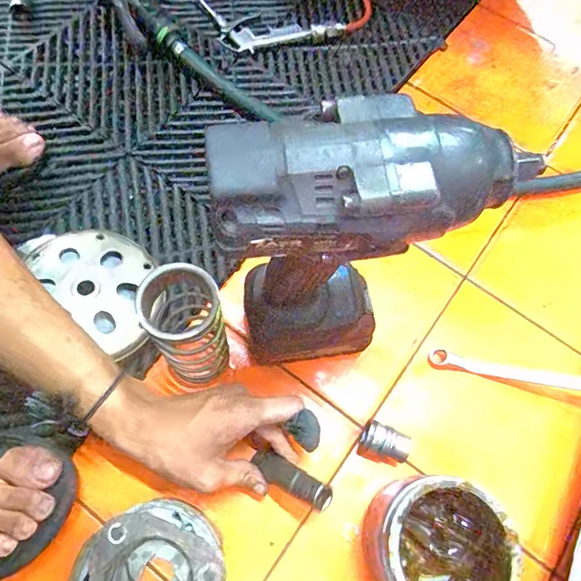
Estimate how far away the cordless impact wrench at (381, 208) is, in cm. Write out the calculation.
Opposite edges: (207, 167), (544, 167)
Actual span across the view: about 23.6 cm
Span in pixels = 544 - 207 = 337 px
Focal length: about 460 px
Depth = focal length * actual span / span in pixels = 460 * 23.6 / 337 = 32.2 cm
